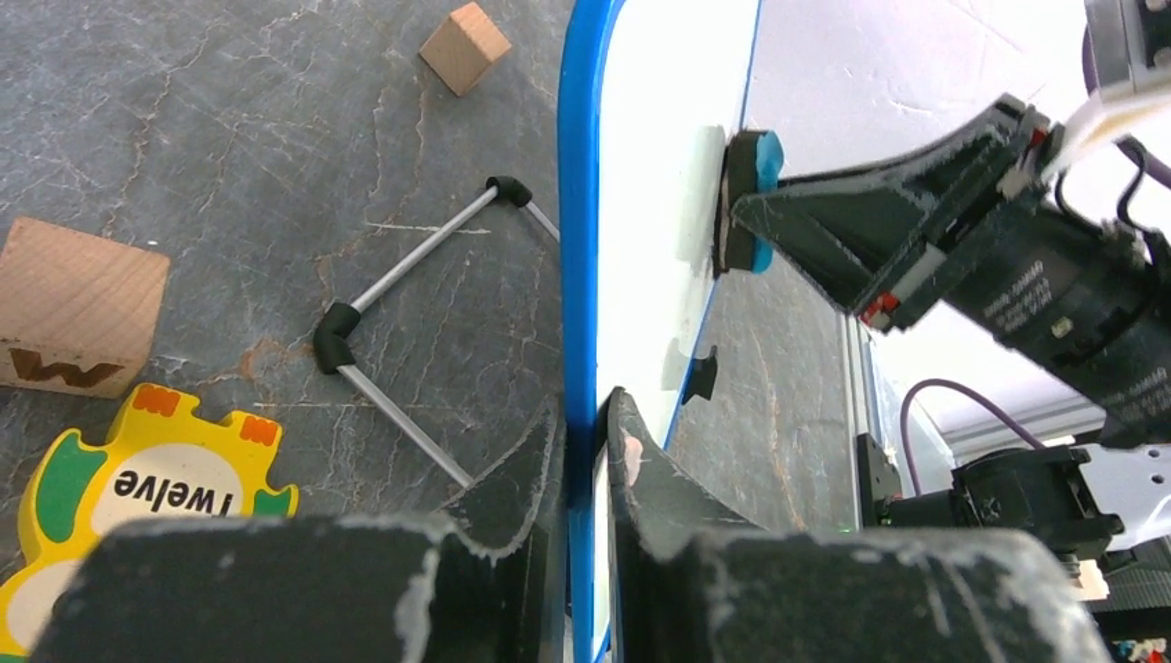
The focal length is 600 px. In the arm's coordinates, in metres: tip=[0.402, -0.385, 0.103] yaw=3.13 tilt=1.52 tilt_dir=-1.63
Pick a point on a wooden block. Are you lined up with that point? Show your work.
Wooden block: pixel (83, 283)
Where the gripper would land if it went straight down: (406, 503)
Gap right in the picture ≈ -0.104 m
Gap up in the picture ≈ 0.018 m
Picture right, in the arm's axes = (cos(yaw), sin(yaw)) = (cos(3.13), sin(3.13)) = (-1.000, 0.012)
Picture up, in the arm's axes = (-sin(yaw), cos(yaw)) = (-0.012, -1.000)
Move = gap right × picture right + gap up × picture up = -0.104 × (-1.000, 0.012) + 0.018 × (-0.012, -1.000) = (0.104, -0.019) m
Goal = tip + move = (0.402, -0.385) + (0.104, -0.019) = (0.506, -0.404) m
Length of the move = √(0.104² + (-0.019)²) = 0.106 m
Lined up (within 0.02 m)? 0.106 ≥ 0.02, so no
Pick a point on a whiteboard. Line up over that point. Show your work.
Whiteboard: pixel (656, 61)
Where the gripper would land if it went straight down: (406, 503)
Gap right in the picture ≈ -0.034 m, after correcting for the viewing angle (in raw pixels, the point is right of the landing spot)
Gap up in the picture ≈ 0.045 m
Picture right, in the arm's axes = (cos(yaw), sin(yaw)) = (cos(3.13), sin(3.13)) = (-1.000, 0.012)
Picture up, in the arm's axes = (-sin(yaw), cos(yaw)) = (-0.012, -1.000)
Move = gap right × picture right + gap up × picture up = -0.034 × (-1.000, 0.012) + 0.045 × (-0.012, -1.000) = (0.033, -0.045) m
Goal = tip + move = (0.402, -0.385) + (0.033, -0.045) = (0.435, -0.430) m
Length of the move = √(0.033² + (-0.045)²) = 0.056 m
Lined up to begin with (within 0.02 m)? 0.056 ≥ 0.02, so no
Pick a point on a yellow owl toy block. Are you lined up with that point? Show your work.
Yellow owl toy block: pixel (177, 466)
Where the gripper would land if it went straight down: (406, 503)
Gap right in the picture ≈ -0.071 m
Gap up in the picture ≈ -0.013 m, after correcting for the viewing angle (in raw pixels, the point is above the landing spot)
Picture right, in the arm's axes = (cos(yaw), sin(yaw)) = (cos(3.13), sin(3.13)) = (-1.000, 0.012)
Picture up, in the arm's axes = (-sin(yaw), cos(yaw)) = (-0.012, -1.000)
Move = gap right × picture right + gap up × picture up = -0.071 × (-1.000, 0.012) + (-0.013) × (-0.012, -1.000) = (0.071, 0.012) m
Goal = tip + move = (0.402, -0.385) + (0.071, 0.012) = (0.473, -0.373) m
Length of the move = √(0.071² + 0.012²) = 0.072 m
Lined up (within 0.02 m)? 0.072 ≥ 0.02, so no
